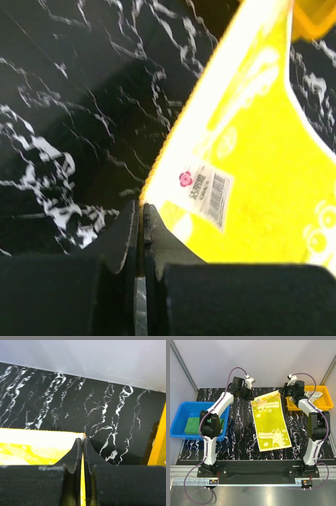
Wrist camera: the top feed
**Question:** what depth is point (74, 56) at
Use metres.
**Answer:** 0.301

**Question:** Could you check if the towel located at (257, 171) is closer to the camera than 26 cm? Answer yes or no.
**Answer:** No.

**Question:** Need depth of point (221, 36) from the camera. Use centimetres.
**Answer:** 36.6

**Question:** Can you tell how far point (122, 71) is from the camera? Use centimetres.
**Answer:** 31.8

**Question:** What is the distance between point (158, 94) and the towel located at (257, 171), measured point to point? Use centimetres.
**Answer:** 14.5

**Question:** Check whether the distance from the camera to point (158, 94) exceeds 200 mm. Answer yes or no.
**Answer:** Yes.

